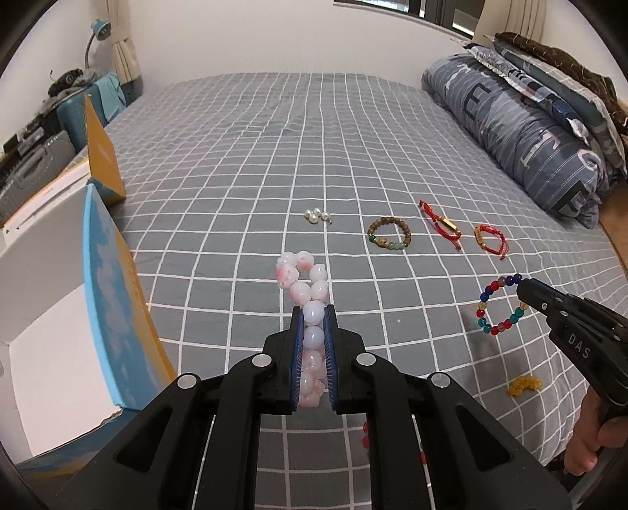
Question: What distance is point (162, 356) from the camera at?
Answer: Around 0.175 m.

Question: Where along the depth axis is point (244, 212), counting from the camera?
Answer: Around 0.318 m.

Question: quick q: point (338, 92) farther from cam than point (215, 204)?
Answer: Yep.

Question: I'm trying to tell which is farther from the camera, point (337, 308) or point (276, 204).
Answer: Point (276, 204).

